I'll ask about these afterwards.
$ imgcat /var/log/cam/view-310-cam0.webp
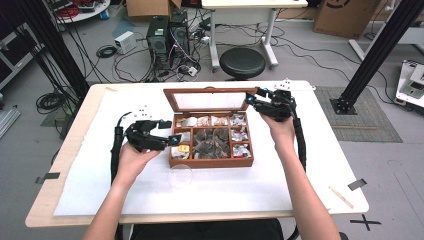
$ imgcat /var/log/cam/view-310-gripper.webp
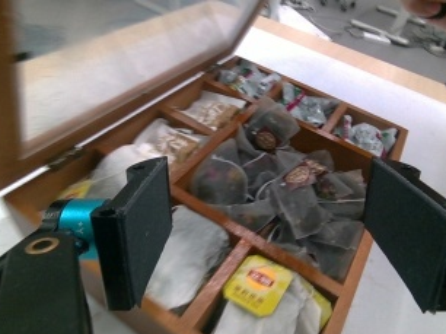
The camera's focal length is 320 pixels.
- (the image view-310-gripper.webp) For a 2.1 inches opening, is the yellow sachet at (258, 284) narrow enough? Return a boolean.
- true
